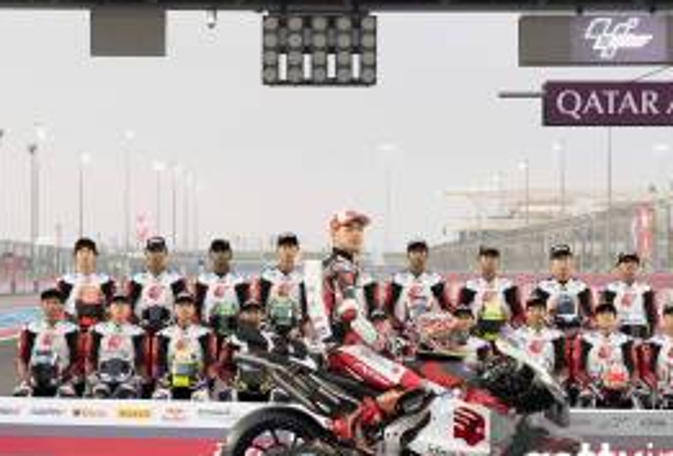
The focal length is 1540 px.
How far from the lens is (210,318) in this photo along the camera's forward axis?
15.9 metres

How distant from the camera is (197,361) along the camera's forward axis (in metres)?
15.0

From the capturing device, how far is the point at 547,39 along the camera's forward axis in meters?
25.7

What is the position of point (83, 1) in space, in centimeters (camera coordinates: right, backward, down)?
(-407, -2513, -365)

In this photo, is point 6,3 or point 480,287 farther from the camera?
point 6,3

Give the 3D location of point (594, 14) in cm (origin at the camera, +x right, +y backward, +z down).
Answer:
(425, -2559, -352)

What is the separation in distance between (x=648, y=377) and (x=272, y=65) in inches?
449

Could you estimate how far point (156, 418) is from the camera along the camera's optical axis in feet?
46.1

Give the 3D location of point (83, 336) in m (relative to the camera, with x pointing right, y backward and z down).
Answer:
(-2.47, -15.03, 1.06)

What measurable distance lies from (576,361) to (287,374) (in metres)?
6.37

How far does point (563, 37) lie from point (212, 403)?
1337 cm

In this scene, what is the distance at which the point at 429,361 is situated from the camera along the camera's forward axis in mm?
9294

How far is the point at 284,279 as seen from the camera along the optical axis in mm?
15538

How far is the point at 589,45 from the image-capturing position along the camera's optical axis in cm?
2558

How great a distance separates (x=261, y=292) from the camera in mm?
15666

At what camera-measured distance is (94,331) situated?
15040 millimetres

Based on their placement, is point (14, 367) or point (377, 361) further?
point (14, 367)

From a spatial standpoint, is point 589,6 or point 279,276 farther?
point 589,6

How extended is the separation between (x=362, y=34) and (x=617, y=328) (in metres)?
10.7

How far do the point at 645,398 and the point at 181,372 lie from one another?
4.57 meters

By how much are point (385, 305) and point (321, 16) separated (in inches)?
383

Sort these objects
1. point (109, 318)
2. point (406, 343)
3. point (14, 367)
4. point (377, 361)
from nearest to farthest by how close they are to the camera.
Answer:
point (377, 361), point (406, 343), point (109, 318), point (14, 367)

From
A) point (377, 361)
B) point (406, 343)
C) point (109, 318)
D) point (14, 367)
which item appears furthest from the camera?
point (14, 367)
